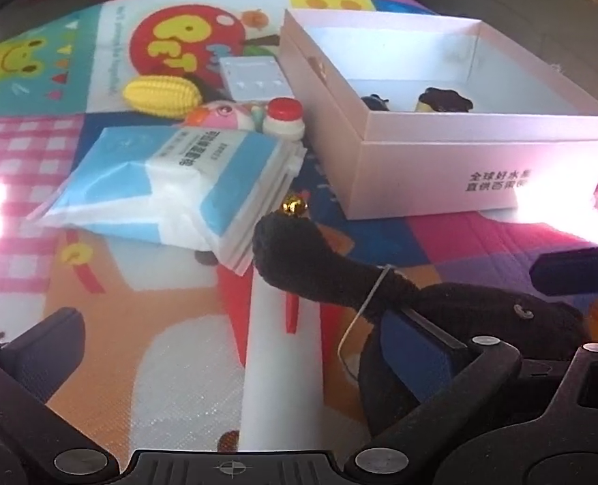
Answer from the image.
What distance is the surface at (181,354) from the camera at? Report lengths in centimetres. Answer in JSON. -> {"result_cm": 21.2}
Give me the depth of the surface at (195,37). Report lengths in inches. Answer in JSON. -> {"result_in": 17.5}
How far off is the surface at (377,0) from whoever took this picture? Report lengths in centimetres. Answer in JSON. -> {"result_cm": 53.5}
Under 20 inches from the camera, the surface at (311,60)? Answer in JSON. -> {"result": true}
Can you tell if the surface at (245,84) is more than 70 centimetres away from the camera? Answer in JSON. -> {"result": false}
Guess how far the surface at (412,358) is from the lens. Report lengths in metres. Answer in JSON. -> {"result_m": 0.118}
